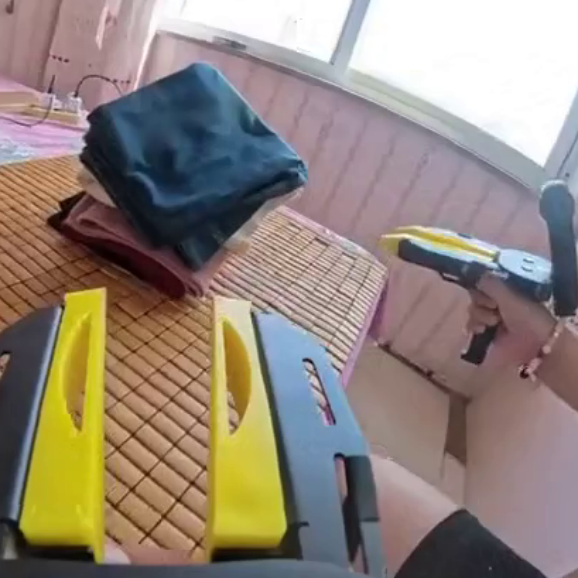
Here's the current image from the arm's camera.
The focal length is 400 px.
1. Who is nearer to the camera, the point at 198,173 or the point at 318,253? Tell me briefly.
The point at 198,173, I think.
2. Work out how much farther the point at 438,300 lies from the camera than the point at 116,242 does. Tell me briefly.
That's about 45 inches.
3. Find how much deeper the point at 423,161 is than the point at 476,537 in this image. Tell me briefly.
Something like 46 inches.
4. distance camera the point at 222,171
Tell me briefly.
20 inches from the camera.
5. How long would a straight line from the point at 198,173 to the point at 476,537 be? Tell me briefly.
Approximately 20 inches.
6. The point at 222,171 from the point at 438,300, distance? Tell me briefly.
It comes to 54 inches.
